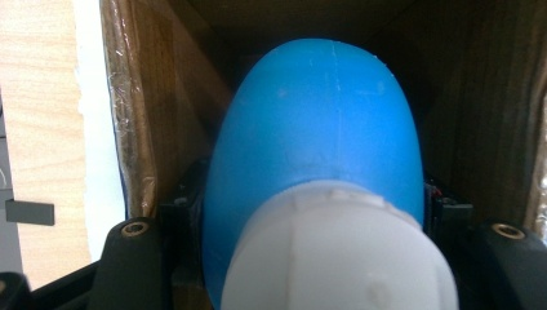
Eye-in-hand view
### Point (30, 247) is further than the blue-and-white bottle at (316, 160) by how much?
roughly 20.5cm

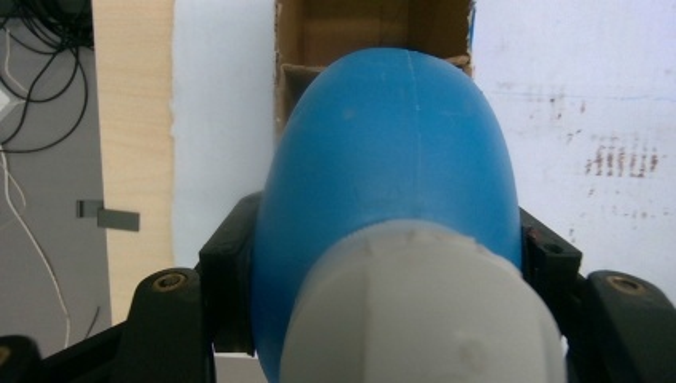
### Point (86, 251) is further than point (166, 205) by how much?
roughly 68.1cm

